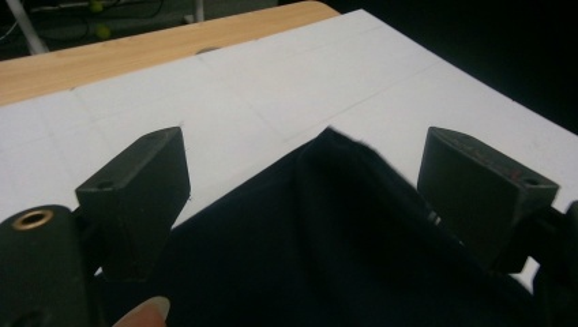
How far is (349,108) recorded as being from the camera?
0.990ft

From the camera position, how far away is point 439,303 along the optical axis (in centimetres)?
18.0

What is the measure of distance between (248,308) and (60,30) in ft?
5.971

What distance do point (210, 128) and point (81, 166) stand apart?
97mm

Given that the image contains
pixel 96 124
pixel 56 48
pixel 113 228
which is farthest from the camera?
pixel 56 48

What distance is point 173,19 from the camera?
1653 millimetres

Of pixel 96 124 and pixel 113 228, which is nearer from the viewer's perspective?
pixel 113 228

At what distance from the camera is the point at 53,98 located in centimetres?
24.7

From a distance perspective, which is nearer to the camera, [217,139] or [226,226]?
[226,226]

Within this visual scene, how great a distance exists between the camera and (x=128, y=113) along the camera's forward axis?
24.9 cm

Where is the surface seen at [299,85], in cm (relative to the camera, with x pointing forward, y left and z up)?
(31.2, -1.1, 8.3)

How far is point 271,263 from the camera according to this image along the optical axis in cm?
17.9

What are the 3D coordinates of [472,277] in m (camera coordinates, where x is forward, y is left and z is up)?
(0.190, -0.118, -0.073)

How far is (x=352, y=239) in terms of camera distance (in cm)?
19.7

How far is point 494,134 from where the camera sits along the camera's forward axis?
31.4 centimetres

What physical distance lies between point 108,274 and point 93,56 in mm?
333

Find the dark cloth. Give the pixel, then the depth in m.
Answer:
[327, 239], 0.192 m

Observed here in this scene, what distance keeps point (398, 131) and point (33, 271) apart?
0.289 metres
